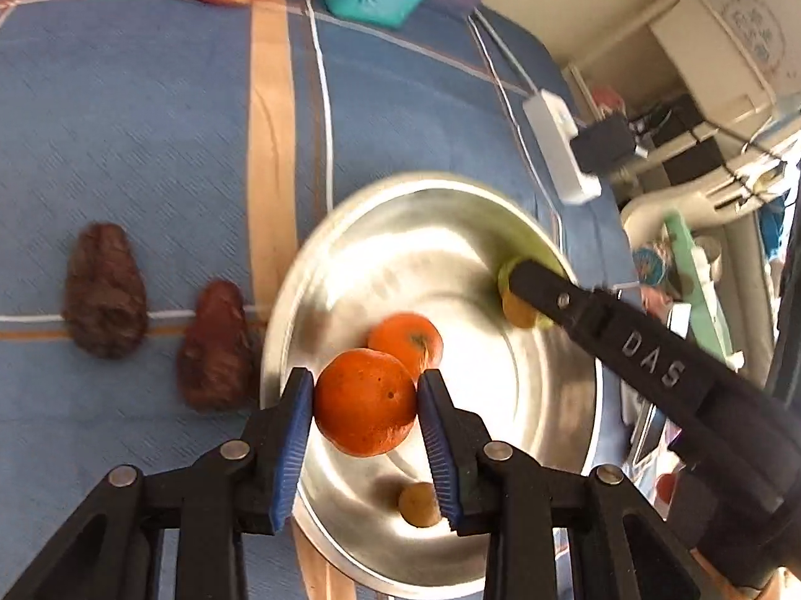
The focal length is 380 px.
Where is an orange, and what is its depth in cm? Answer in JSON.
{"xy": [366, 391], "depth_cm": 11.0}
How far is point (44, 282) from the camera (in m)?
0.13
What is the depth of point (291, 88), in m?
0.20
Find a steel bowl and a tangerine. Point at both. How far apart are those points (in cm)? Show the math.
Steel bowl: at (424, 243), depth ≈ 22.3 cm
Tangerine: at (404, 335), depth ≈ 17.2 cm
Gap across the image ≈ 5.0 cm
Depth gap = 22.3 - 17.2 = 5.1 cm
Straight-line distance = √(gap across the image² + depth gap²) = √(5.0² + 5.1²) = 7.1 cm
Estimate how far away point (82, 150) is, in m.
0.14
